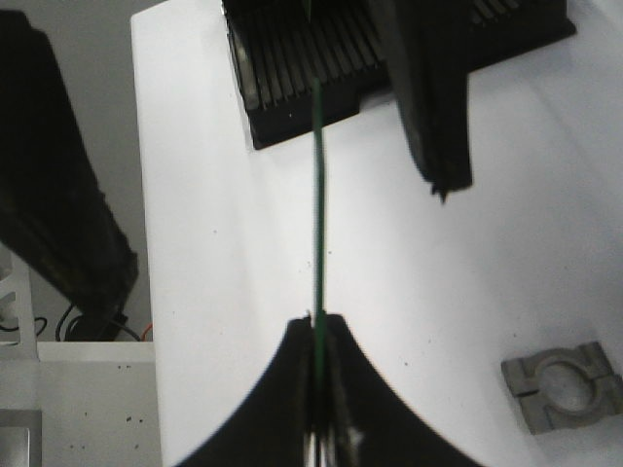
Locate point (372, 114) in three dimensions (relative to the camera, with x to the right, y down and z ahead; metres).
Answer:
(0.051, -0.087, 0.387)

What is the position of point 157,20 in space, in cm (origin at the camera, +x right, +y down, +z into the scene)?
(-16.4, -21.8, 52.3)

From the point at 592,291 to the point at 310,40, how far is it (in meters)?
0.28

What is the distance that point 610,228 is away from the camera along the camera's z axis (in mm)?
296

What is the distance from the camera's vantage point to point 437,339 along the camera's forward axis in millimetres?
292

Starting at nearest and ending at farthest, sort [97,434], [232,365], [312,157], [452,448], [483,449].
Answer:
[452,448], [483,449], [232,365], [312,157], [97,434]

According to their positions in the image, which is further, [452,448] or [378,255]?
[378,255]

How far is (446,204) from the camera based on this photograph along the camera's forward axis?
13.08 inches

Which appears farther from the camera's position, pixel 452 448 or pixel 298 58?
pixel 298 58

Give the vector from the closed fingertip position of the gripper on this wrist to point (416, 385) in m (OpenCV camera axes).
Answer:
(0.060, 0.064, 0.166)

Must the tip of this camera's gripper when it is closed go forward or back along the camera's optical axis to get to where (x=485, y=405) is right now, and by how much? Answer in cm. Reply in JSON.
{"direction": "forward", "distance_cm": 15.2}

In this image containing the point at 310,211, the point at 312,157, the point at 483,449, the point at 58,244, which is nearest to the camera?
the point at 58,244

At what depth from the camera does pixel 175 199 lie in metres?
0.40

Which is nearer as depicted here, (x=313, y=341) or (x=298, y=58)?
(x=313, y=341)

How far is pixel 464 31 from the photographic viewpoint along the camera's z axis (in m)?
0.08

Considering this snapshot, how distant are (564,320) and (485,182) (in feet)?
0.34

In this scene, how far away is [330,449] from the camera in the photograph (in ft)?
0.30

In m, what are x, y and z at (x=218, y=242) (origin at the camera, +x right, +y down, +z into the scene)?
(-0.069, 0.016, 0.367)

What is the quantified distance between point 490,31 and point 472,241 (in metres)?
0.16

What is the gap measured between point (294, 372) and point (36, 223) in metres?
0.06

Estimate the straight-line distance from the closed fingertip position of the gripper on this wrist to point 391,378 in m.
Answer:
0.19

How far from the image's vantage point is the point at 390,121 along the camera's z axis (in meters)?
0.38

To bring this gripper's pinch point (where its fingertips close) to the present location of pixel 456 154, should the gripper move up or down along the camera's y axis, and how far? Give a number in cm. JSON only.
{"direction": "up", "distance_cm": 4.5}

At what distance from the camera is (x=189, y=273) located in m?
0.36

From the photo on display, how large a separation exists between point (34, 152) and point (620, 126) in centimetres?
35.5

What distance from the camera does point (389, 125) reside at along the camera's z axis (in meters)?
0.38

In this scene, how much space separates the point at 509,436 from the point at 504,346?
0.05 m
